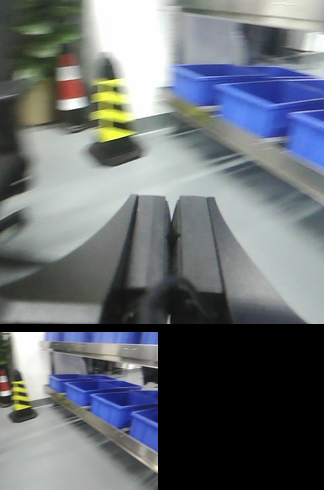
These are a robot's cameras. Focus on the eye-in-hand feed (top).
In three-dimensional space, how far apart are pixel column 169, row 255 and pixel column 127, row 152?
194 centimetres
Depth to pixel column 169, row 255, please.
10 centimetres
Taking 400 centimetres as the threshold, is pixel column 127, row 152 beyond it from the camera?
No
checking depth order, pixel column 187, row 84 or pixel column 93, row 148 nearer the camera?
Pixel column 187, row 84
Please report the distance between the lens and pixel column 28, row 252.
135 centimetres
